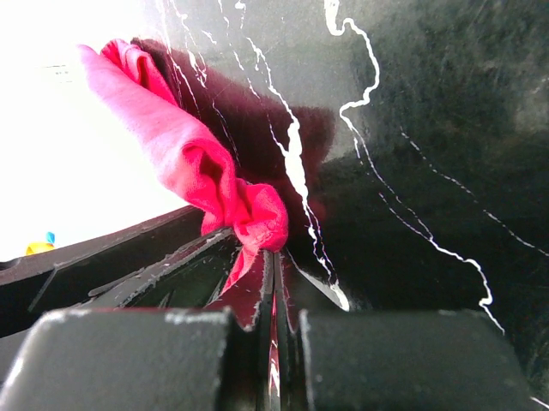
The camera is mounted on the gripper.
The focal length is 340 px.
the shirt at column 184, row 158 horizontal offset from tool tip (cm): 3 left
gripper advance needed to reach the shirt at column 184, row 158 (cm): 2
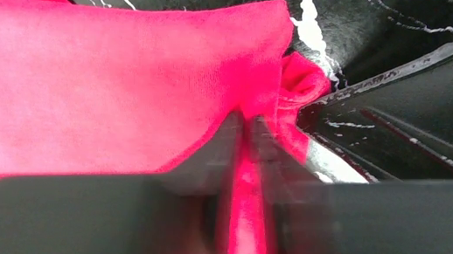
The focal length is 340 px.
the shirt at column 101, row 86 horizontal offset from tool tip (cm): 6 left
